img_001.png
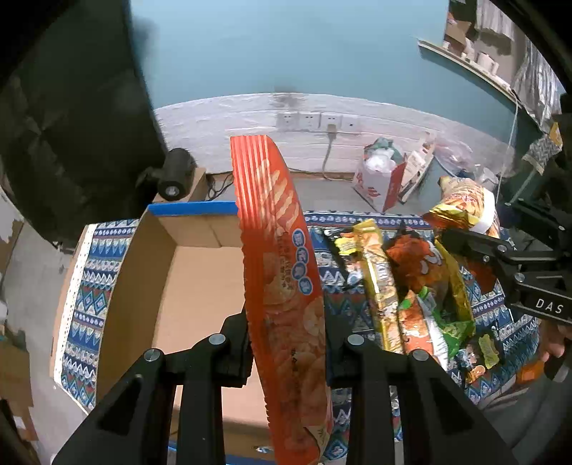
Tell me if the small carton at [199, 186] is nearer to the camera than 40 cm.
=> nope
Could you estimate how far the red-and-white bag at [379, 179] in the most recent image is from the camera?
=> roughly 72.7 cm
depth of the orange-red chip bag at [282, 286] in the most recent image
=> roughly 6.8 cm
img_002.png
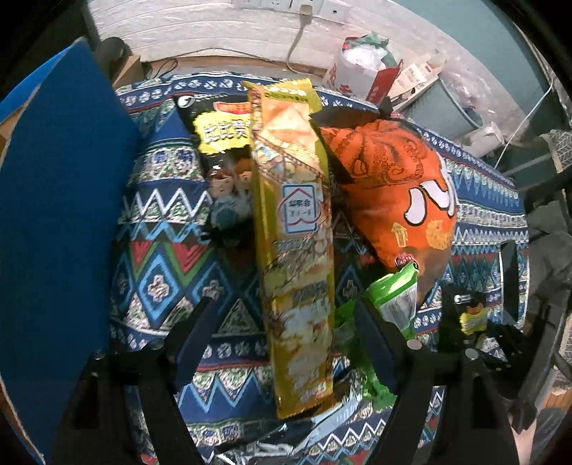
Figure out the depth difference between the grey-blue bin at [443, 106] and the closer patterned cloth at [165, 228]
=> roughly 34.1 cm
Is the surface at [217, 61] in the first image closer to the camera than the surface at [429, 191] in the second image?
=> nope
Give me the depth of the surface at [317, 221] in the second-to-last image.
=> roughly 37.6 cm
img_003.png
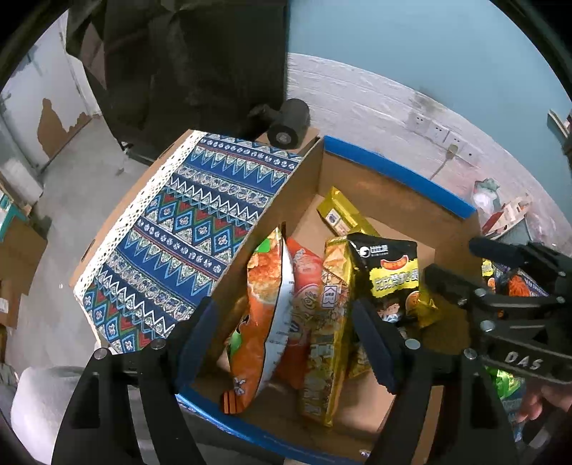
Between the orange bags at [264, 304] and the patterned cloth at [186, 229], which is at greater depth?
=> the patterned cloth
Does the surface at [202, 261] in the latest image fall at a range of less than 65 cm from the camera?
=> yep
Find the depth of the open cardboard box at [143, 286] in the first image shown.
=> roughly 27.1 cm
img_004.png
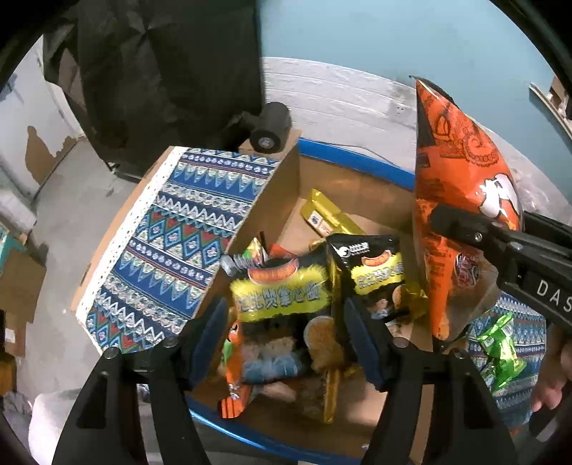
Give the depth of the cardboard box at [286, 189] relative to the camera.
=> roughly 27.2 cm
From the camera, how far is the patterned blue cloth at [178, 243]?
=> roughly 31.3 cm
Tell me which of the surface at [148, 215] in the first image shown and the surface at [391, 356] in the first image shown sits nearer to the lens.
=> the surface at [391, 356] in the first image shown
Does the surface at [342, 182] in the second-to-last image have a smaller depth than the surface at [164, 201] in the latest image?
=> yep
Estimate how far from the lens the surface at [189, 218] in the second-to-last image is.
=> roughly 31.7 cm
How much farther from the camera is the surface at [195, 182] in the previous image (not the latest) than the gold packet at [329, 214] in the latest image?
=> 7.1 cm
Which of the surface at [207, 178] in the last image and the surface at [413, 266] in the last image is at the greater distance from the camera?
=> the surface at [207, 178] in the last image
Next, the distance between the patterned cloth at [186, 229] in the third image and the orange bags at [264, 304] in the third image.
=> roughly 20.7 cm
